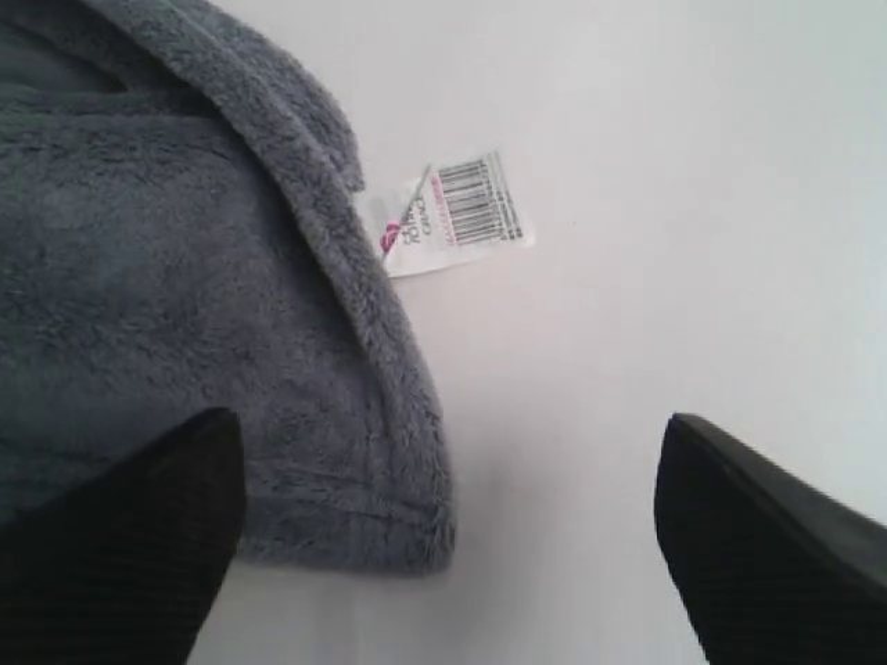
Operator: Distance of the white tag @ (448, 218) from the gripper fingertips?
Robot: approx. 0.086 m
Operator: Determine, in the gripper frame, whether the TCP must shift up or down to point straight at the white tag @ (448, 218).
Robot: up
